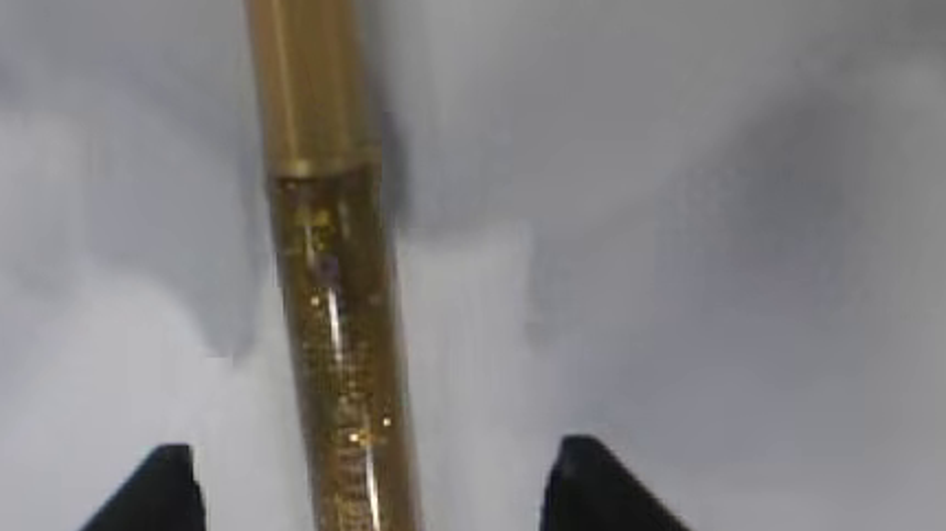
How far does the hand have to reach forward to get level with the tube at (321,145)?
2.4 centimetres
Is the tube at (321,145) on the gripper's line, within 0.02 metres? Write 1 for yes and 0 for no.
0
